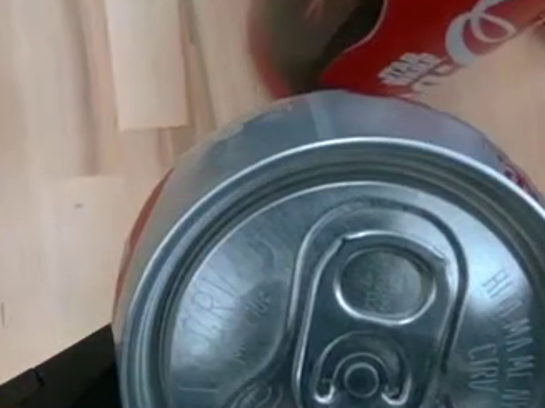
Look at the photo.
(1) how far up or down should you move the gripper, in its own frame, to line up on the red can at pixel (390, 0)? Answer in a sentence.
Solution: In the eye-in-hand camera, the up/down gap between the gripper's aim and the red can at pixel (390, 0) is 2.4 inches up.
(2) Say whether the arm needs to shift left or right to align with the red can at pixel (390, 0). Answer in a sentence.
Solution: To center on the red can at pixel (390, 0), the arm must translate right.
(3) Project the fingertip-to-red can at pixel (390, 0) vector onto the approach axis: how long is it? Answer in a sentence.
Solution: In the gripper's forward direction, the gap from the tips to the red can at pixel (390, 0) measures 1.0 inches.
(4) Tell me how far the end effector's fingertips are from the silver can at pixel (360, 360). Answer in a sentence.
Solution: Right now, the silver can at pixel (360, 360) is 1.5 inches from the gripper tips.
